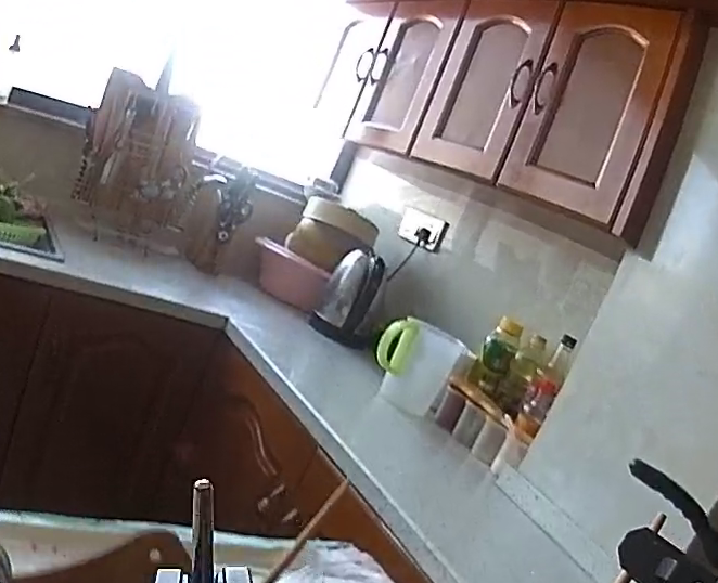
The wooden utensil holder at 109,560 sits one foot from the camera.
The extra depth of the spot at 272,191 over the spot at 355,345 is one foot.
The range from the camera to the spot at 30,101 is five feet.
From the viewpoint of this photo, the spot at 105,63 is six feet away.
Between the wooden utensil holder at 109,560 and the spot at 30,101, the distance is five feet.
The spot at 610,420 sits three feet from the camera.
